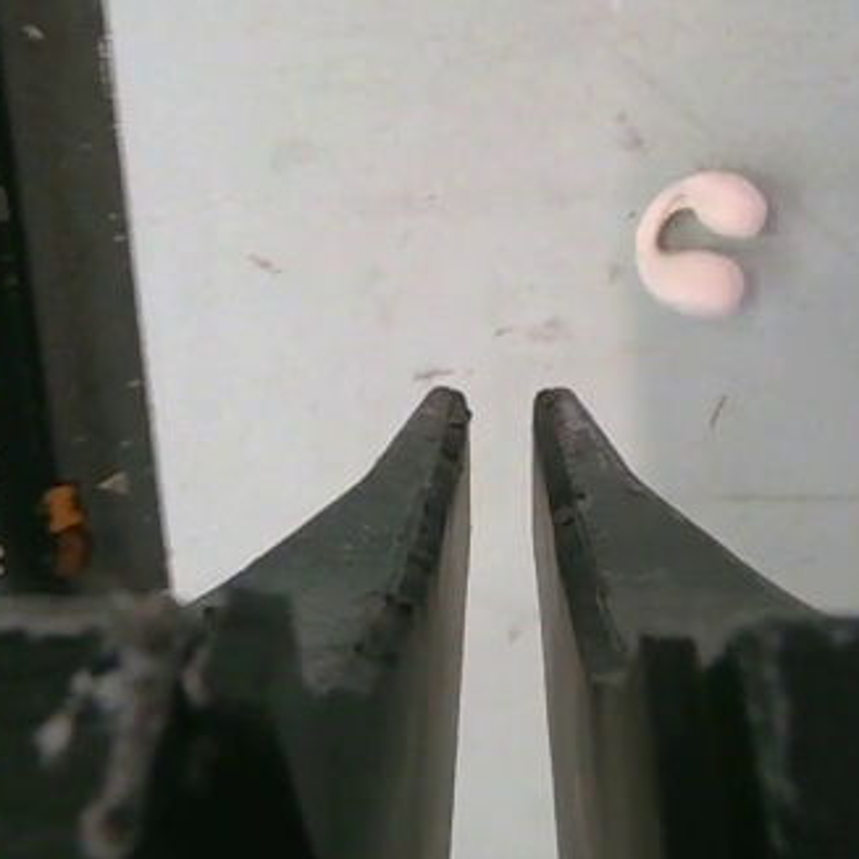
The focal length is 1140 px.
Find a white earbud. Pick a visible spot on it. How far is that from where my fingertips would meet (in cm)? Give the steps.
Where the fingertips would meet: at (494, 411), depth ≈ 14.9 cm
White earbud: at (697, 279), depth ≈ 21.2 cm
Forward = object depth - fingertip depth = 21.2 - 14.9 = 6.3 cm
Right of the fingertips ≈ 3.8 cm
Down from the fingertips ≈ -1.7 cm
Total distance = √(forward² + right² + down²) = √(6.3² + 3.8² + (-1.7)²) = 7.6 cm
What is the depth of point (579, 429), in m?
0.123
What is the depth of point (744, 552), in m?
0.236
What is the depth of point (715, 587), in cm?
8.2
